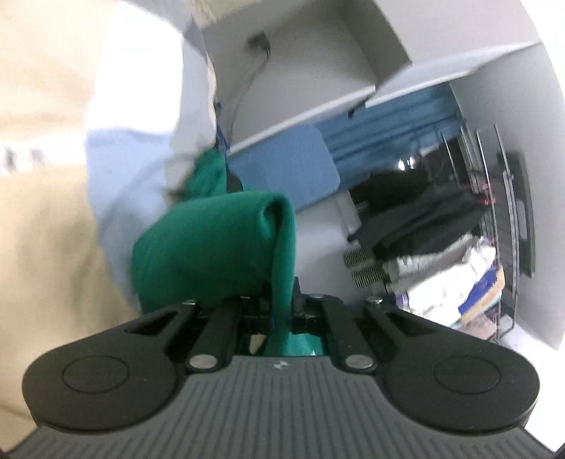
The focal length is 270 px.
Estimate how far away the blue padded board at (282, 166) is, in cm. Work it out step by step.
Actual size ≈ 36.7 cm
Endpoints: (269, 138), (301, 208)
Apparent size = √((301 − 269)² + (208 − 138)²) = 77 px
Depth = focal length × actual size / apparent size = 270 × 36.7 / 77 = 128.7 cm
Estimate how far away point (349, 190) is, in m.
2.014
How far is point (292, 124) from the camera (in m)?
1.196
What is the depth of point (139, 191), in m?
0.287
